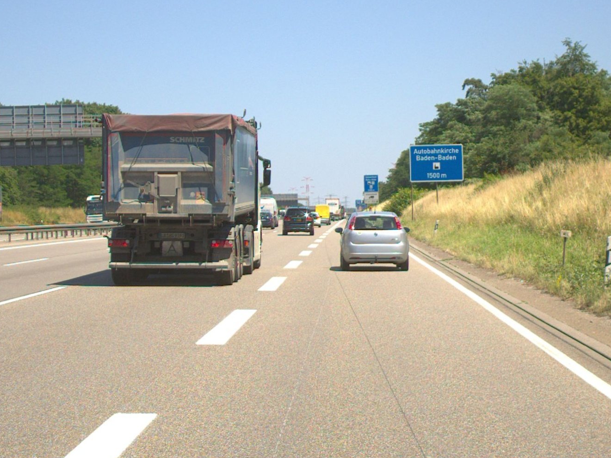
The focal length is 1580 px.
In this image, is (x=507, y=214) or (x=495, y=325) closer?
(x=495, y=325)

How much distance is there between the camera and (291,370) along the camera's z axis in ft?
48.9

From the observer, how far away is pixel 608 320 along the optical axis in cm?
2099

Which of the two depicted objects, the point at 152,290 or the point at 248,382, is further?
the point at 152,290

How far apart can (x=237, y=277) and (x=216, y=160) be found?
2.36 meters

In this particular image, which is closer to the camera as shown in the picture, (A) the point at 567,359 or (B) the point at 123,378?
(B) the point at 123,378

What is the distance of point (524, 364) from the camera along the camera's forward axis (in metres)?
15.5

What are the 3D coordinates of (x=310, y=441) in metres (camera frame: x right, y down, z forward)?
(0.03, 1.40, 10.53)

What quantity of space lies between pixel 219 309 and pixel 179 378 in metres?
9.16

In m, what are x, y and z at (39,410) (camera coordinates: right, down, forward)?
(-1.99, 1.35, 11.86)

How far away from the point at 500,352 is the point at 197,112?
1351 centimetres

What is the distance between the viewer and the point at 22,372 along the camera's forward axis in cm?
1461

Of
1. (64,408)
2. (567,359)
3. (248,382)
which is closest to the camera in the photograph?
(64,408)

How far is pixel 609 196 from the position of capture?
1510 inches

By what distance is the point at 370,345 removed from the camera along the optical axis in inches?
691

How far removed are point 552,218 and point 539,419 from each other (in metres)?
35.2

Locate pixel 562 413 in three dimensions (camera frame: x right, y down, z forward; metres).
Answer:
(1.93, 1.38, 11.90)

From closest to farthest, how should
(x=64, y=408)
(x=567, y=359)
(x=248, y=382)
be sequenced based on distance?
(x=64, y=408) → (x=248, y=382) → (x=567, y=359)

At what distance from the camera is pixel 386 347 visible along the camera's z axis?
17.3 m

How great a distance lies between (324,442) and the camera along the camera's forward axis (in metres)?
10.4

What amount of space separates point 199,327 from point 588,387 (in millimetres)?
7452

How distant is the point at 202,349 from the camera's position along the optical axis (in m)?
17.0

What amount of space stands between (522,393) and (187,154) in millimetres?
16960
